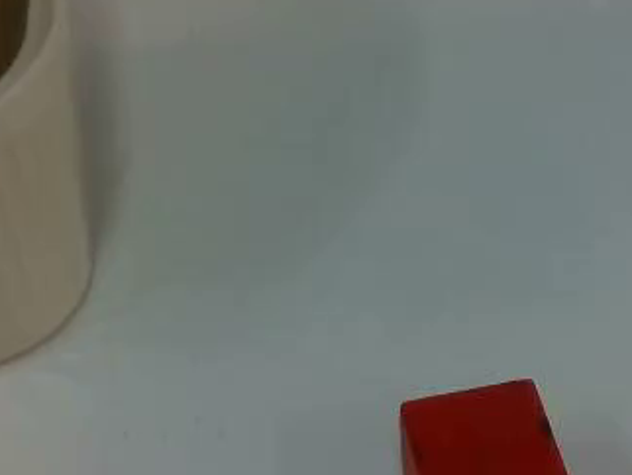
1. So how far away from us is point (419, 362) in this picture?
a) 48.9cm b) 101.1cm c) 23.7cm d) 208.8cm
a)
2. For this image, determine the depth of point (244, 128).
a) 59.8cm b) 28.1cm
a)
3. Which is the closer of the two, point (472, 89) or point (42, 77)?
a) point (472, 89) b) point (42, 77)
b)
4. What's the camera depth reading for point (248, 124)?
a) 119.6cm b) 238.5cm c) 60.0cm
c)
